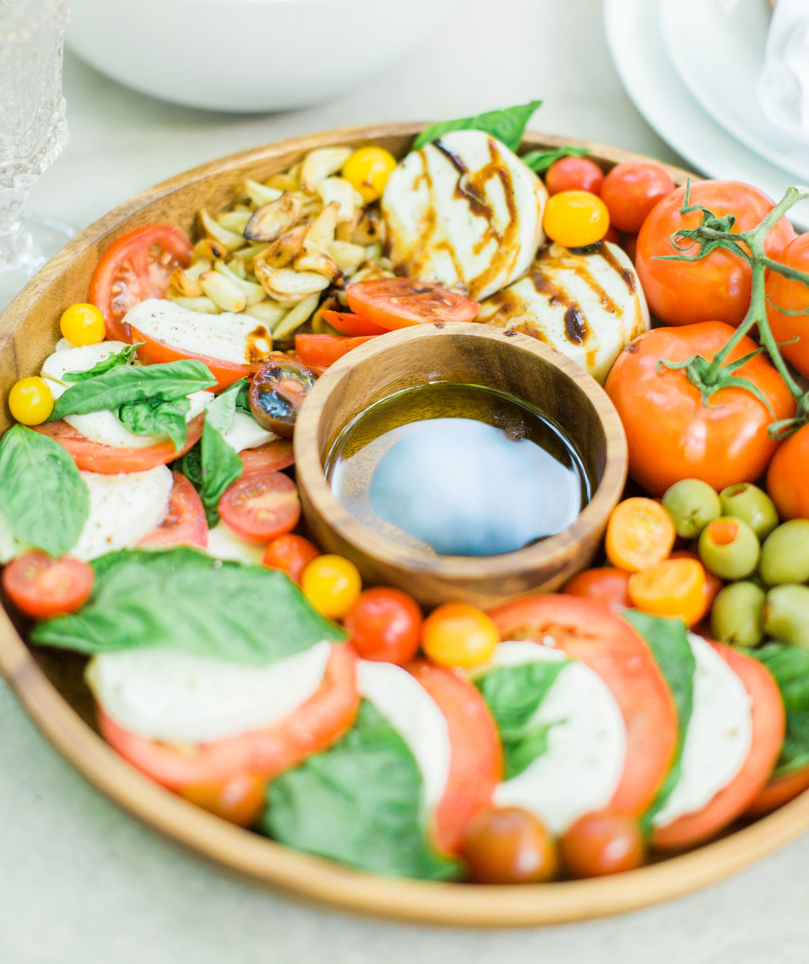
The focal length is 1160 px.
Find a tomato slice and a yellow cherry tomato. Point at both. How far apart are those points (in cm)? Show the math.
Tomato slice: pixel (252, 742), depth ~ 33.1 cm
Yellow cherry tomato: pixel (459, 635), depth ~ 35.7 cm
Difference in the image plane ~ 6.6 cm
Depth difference = 35.7 - 33.1 = 2.6 cm
Total distance = sqrt(difference in the image plane**2 + depth difference**2) = sqrt(6.6**2 + 2.6**2) = 7.1 cm
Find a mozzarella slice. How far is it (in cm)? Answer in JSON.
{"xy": [202, 692], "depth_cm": 33.2}
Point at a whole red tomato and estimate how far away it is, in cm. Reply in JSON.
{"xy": [684, 413], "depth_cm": 40.4}
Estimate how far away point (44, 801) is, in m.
0.360
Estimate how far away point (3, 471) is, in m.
0.389
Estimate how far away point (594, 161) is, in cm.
50.3
